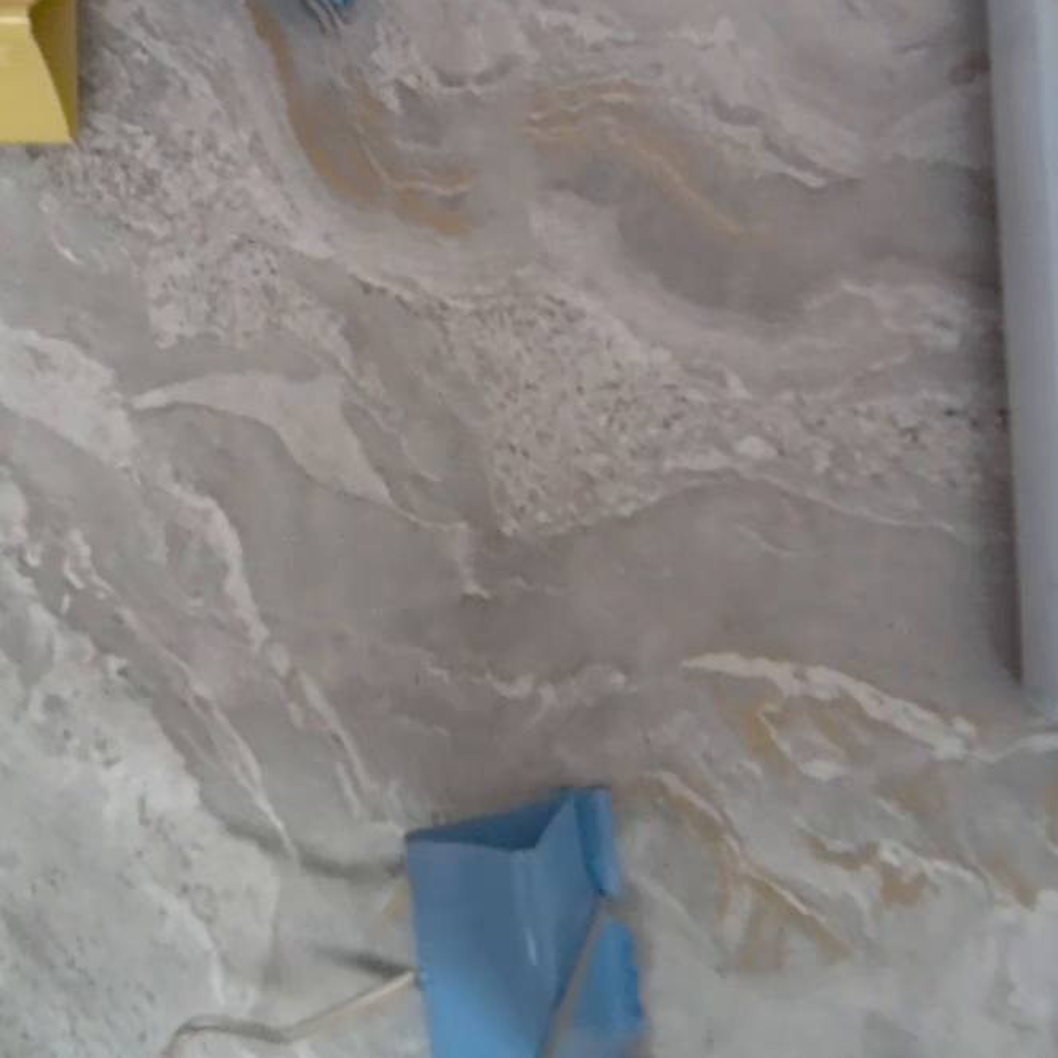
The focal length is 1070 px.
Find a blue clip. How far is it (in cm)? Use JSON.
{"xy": [529, 960], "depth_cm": 12.8}
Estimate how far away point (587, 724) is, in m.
0.151
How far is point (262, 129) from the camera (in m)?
0.156
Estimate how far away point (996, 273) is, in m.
0.156
